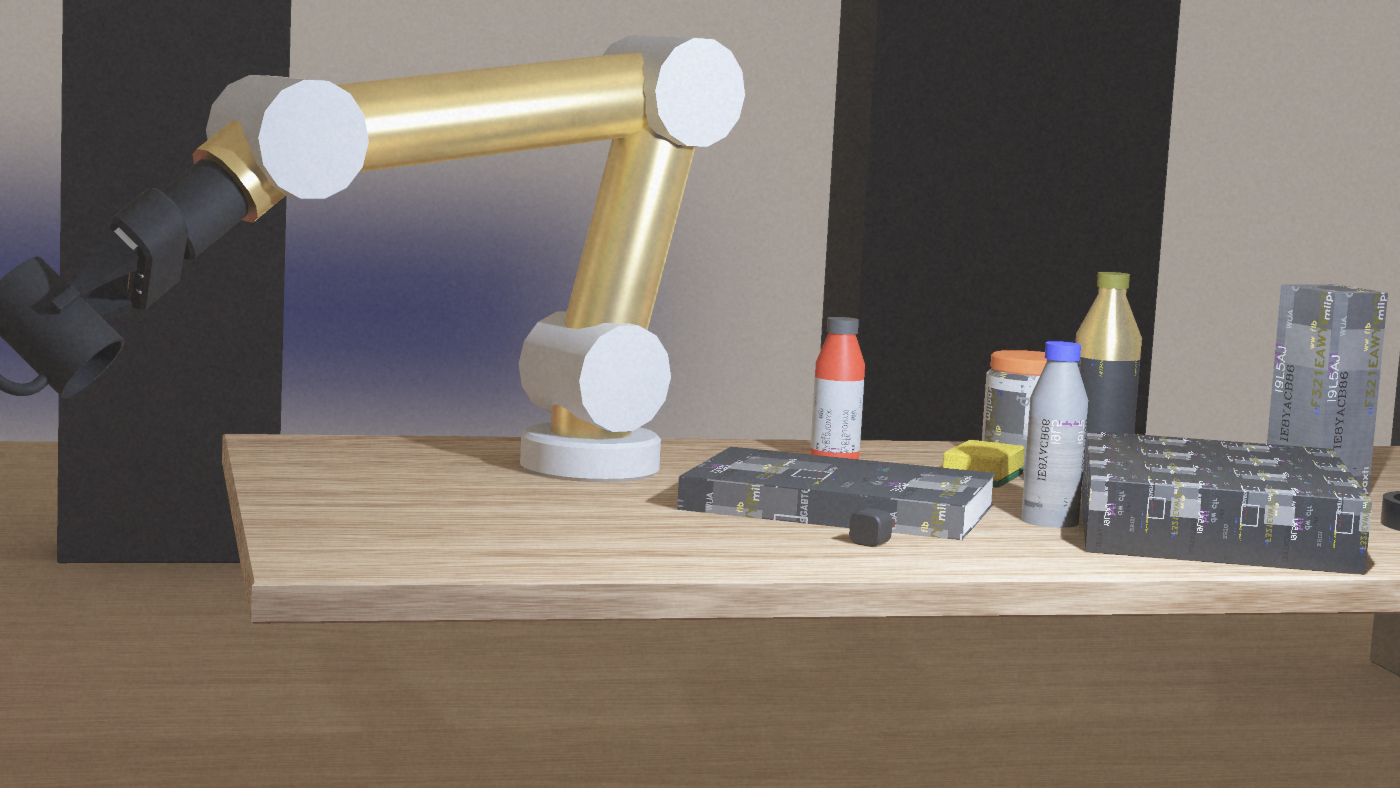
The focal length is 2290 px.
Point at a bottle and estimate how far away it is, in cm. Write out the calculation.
Location: (1056, 441)
Opposite edges: (1049, 526), (1063, 342)
Apparent span = sqrt((1063 - 1049)^2 + (526 - 342)^2) = 185 px
Actual span: about 15.7 cm
Depth = focal length * actual span / apparent span = 2290 * 15.7 / 185 = 194.3 cm
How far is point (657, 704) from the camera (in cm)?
397.2
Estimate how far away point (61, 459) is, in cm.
473.8
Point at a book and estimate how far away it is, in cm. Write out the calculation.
Location: (837, 491)
Opposite edges: (679, 476), (990, 507)
Apparent span = sqrt((990 - 679)^2 + (507 - 476)^2) = 313 px
Actual span: about 27.4 cm
Depth = focal length * actual span / apparent span = 2290 * 27.4 / 313 = 200.5 cm
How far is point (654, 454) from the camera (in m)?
2.082
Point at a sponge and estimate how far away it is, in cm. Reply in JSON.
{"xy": [987, 459], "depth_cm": 212.5}
